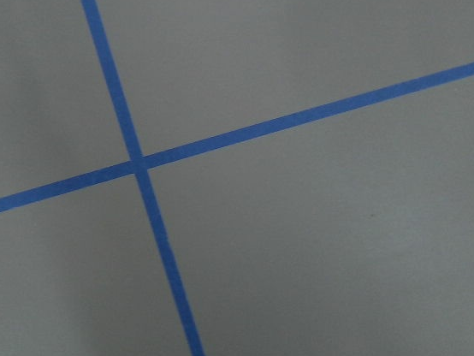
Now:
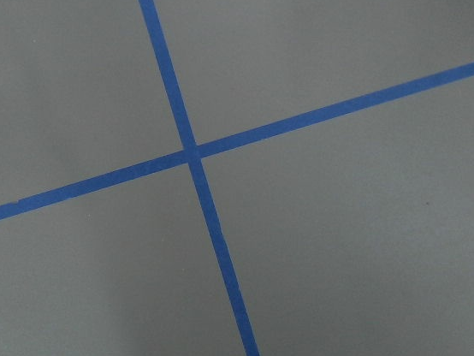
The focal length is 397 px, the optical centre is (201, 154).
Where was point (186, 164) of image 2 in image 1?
[133, 175]
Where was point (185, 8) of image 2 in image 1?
[131, 21]
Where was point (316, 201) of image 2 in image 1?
[261, 211]
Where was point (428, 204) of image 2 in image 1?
[369, 214]
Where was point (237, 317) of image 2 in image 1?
[183, 323]
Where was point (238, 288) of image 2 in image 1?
[184, 295]
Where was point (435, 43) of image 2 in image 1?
[377, 58]
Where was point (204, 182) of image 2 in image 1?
[150, 192]
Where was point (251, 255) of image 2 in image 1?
[197, 263]
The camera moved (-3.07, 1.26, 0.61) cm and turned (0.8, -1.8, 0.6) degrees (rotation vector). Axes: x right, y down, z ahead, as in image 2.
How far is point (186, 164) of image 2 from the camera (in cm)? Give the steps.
Same point in image 1: (133, 175)
Lens distortion: small
Corrected for the turn = (133, 175) rotated by (-0.8, 1.8, -0.6) degrees = (146, 181)
Parallax in x = 146 - 186 = -40 px
Pixels from centre = 146 - 201 = -55 px
Depth = (focal length * move right - pixels from centre * move ahead) / parallax = (397 * (-3.07) - (-55) * 0.61) / (-40) = (-1218.79 - (-33.55)) / (-40) = -1185.24 / (-40) = 29.6 cm
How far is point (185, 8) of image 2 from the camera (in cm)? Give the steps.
Same point in image 1: (131, 21)
Lens distortion: small
Corrected for the turn = (131, 21) rotated by (-0.8, 1.8, -0.6) degrees = (143, 28)
Parallax in x = 143 - 185 = -42 px
Pixels from centre = 143 - 201 = -58 px
Depth = (focal length * move right - pixels from centre * move ahead) / parallax = (397 * (-3.07) - (-58) * 0.61) / (-42) = (-1218.79 - (-35.38)) / (-42) = -1183.41 / (-42) = 28.2 cm
